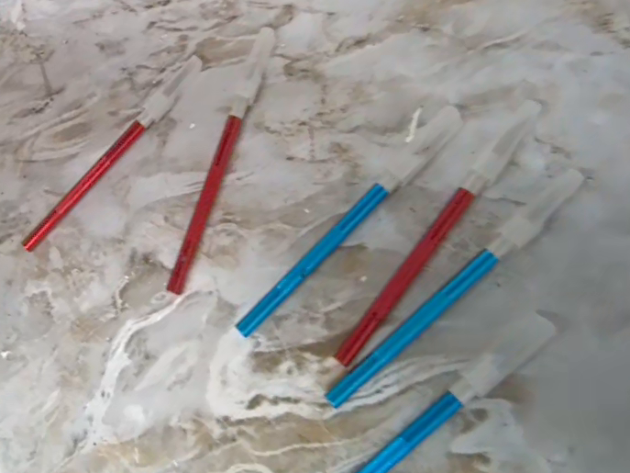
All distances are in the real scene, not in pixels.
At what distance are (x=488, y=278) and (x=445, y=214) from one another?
0.031 m

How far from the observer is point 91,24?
0.360 m

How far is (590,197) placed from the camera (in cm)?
33.3

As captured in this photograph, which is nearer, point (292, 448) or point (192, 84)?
point (292, 448)

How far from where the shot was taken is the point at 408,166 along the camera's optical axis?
1.072ft

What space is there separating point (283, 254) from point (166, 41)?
0.452 ft

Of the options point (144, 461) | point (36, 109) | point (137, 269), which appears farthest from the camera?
point (36, 109)

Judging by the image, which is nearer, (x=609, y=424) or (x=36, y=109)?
(x=609, y=424)

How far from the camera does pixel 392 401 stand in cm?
30.9

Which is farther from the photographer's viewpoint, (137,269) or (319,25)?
(319,25)

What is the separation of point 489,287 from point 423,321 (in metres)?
0.033

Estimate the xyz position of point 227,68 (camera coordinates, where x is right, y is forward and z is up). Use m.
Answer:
(-0.049, 0.351, 0.088)

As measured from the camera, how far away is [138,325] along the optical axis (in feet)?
1.034

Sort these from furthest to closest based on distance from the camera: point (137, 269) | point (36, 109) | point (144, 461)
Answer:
point (36, 109)
point (137, 269)
point (144, 461)

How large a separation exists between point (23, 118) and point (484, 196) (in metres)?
0.250

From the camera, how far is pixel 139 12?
1.188ft

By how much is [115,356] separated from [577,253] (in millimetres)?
213

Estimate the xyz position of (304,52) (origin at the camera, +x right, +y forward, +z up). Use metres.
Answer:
(-0.007, 0.353, 0.094)

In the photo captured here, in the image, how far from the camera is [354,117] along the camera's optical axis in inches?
13.52

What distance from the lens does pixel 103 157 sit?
0.331 m

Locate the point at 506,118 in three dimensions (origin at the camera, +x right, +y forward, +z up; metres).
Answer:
(0.083, 0.343, 0.054)

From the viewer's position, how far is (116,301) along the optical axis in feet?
1.043

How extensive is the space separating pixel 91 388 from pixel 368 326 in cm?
13.7
